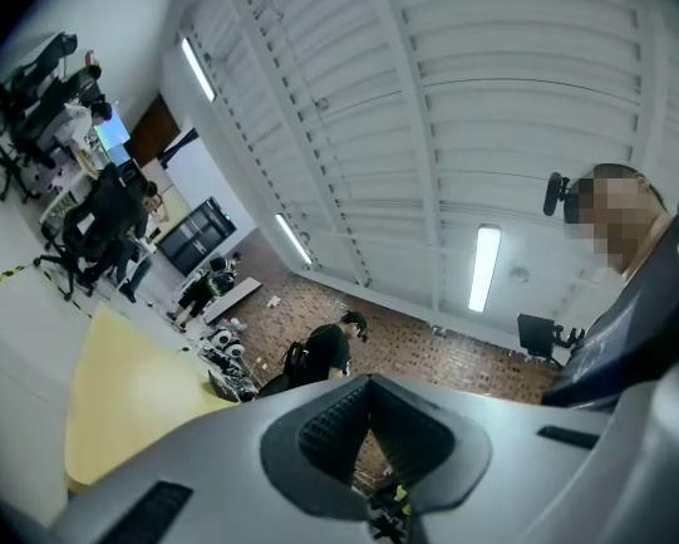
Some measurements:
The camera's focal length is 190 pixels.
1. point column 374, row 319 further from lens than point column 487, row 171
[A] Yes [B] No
A
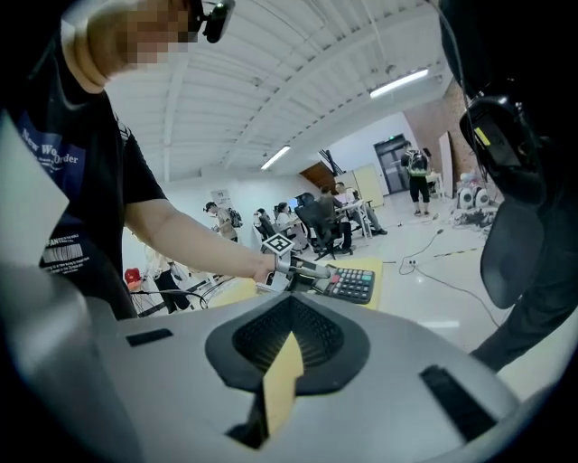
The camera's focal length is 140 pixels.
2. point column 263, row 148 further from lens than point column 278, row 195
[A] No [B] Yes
A
